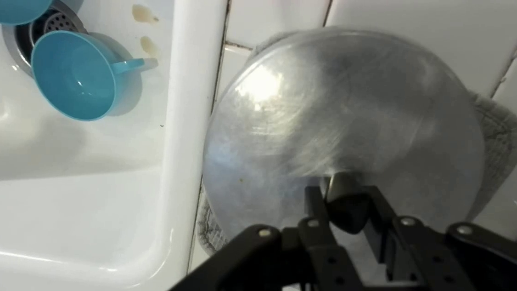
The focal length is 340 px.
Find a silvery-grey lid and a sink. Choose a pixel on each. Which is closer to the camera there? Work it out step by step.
Silvery-grey lid: at (355, 105), depth: about 16.3 cm
Sink: at (188, 138), depth: about 23.4 cm
Depths: 16.3 < 23.4
Closer to the camera: silvery-grey lid
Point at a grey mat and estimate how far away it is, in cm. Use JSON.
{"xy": [501, 143], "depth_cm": 20.5}
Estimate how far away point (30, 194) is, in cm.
38.4
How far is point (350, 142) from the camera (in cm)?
16.9
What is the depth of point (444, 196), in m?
0.180
